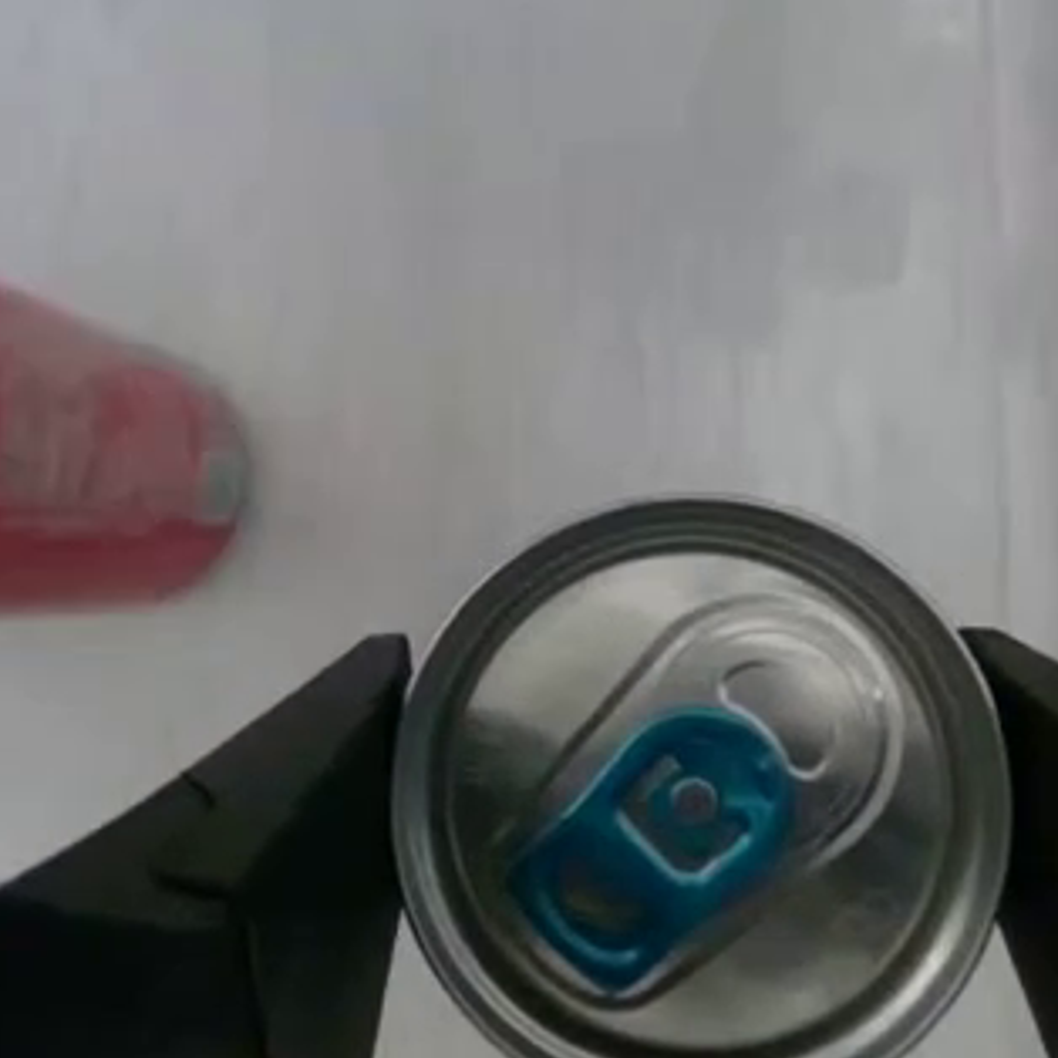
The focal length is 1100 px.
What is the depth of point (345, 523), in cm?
26.7
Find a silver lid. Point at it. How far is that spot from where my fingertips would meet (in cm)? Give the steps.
Where the fingertips would meet: pixel (689, 706), depth ≈ 10.9 cm
Silver lid: pixel (702, 786), depth ≈ 8.8 cm
Ahead = object depth - fingertip depth = 8.8 - 10.9 = -2.1 cm
Right of the fingertips ≈ -0.1 cm
Down from the fingertips ≈ 0.3 cm
Straight-line distance = sqrt(ahead^2 + right^2 + down^2) = sqrt((-2.1)^2 + (-0.1)^2 + 0.3^2) = 2.1 cm
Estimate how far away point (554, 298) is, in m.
0.265
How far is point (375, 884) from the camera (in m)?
0.088
